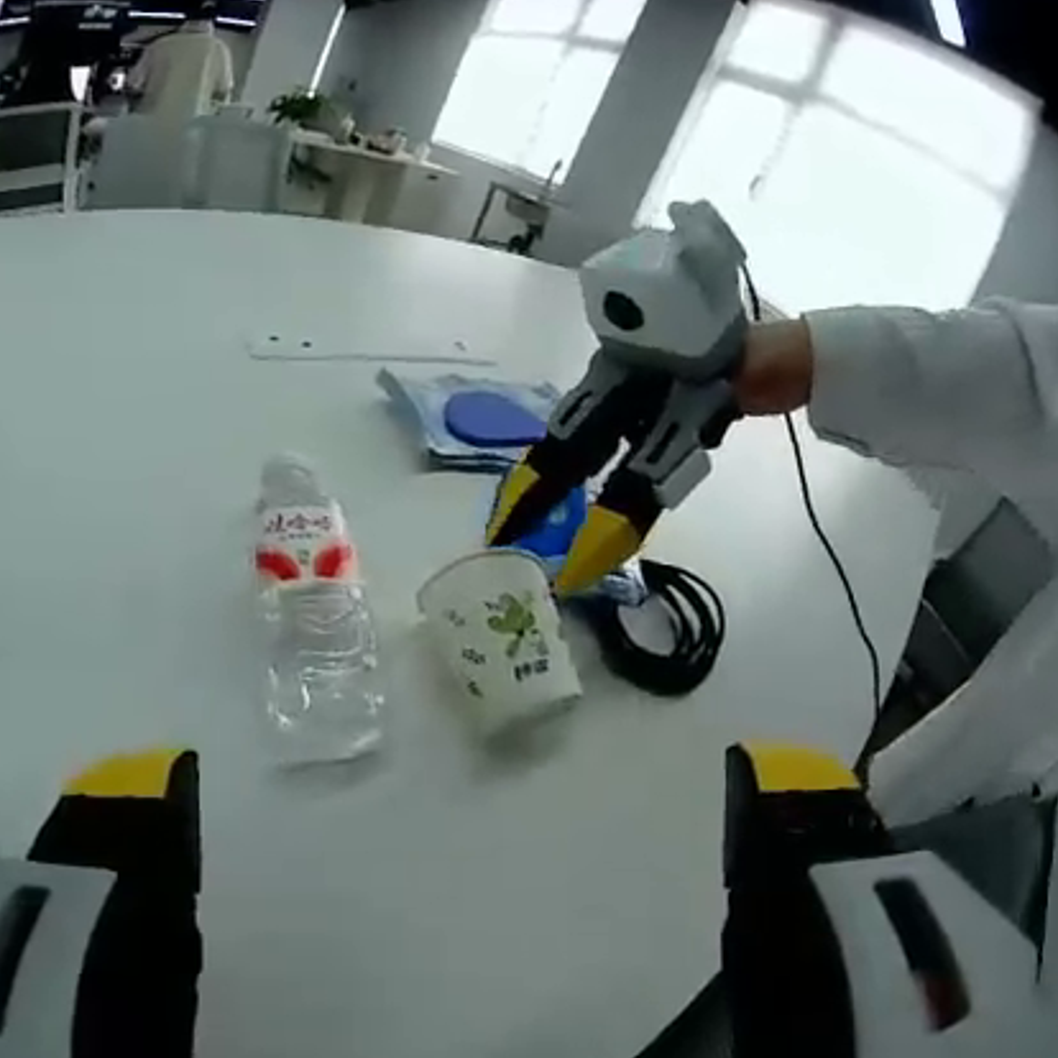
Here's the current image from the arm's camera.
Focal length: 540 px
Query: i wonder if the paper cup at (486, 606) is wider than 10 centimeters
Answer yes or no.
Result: no
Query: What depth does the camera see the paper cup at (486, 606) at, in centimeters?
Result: 25.5 centimeters
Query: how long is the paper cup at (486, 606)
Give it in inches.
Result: 3.4 inches
